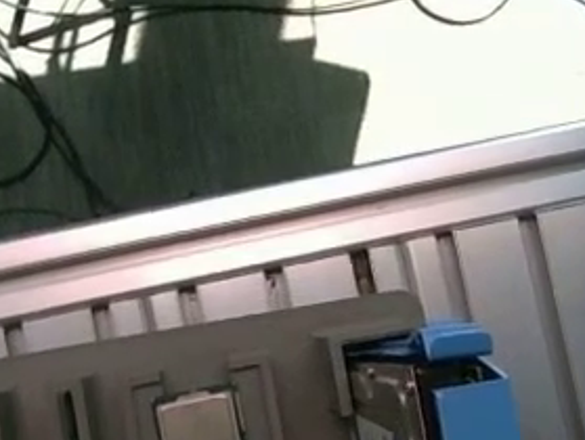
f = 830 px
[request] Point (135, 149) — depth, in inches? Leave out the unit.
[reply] 48.8
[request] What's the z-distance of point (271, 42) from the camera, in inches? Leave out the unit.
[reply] 50.0
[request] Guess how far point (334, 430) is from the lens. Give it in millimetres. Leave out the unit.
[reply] 356
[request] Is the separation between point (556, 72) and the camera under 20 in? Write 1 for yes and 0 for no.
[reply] 0
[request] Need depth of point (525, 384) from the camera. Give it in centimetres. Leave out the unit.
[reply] 37.4
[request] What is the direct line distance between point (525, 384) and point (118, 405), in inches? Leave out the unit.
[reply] 7.2
